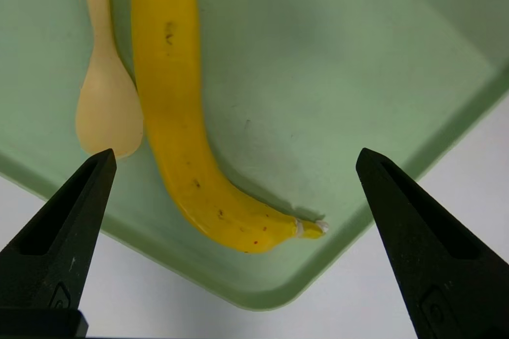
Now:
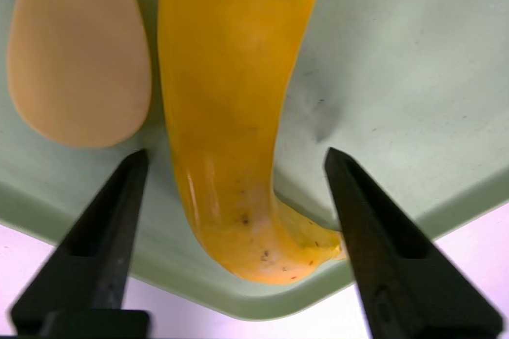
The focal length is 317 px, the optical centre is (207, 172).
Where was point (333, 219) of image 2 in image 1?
[293, 209]
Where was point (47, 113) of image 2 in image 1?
[94, 142]
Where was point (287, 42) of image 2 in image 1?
[186, 81]
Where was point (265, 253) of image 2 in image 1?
[220, 212]
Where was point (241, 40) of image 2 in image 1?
[164, 83]
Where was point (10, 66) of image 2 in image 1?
[77, 120]
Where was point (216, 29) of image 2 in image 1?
[154, 81]
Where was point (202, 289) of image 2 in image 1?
[208, 280]
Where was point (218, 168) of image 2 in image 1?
[172, 149]
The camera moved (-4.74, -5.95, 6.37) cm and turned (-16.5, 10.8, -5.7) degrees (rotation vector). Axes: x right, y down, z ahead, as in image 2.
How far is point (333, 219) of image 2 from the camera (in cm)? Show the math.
In image 1: (293, 209)
Lens distortion: small
Without the rotation = (293, 209) rotated by (16.5, -10.8, 5.7) degrees = (232, 122)
Disparity in x = 232 - 333 = -101 px
Pixels from centre = 232 - 207 = 25 px
Depth = (focal length × move right - pixels from centre × move ahead) / disparity = (317 × (-4.74) - 25 × 6.37) / (-101) = (-1502.58 - 159.25) / (-101) = -1661.83 / (-101) = 16.5 cm
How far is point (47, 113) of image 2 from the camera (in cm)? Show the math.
In image 1: (94, 142)
Lens distortion: small
Without the rotation = (94, 142) rotated by (16.5, -10.8, 5.7) degrees = (17, 19)
Disparity in y = 19 - 113 = -94 px
Pixels from centre = 19 - 172 = -153 px
Depth = (focal length × move down - pixels from centre × move ahead) / disparity = (317 × (-5.95) - (-153) × 6.37) / (-94) = (-1886.15 - (-974.61)) / (-94) = -911.54 / (-94) = 9.7 cm
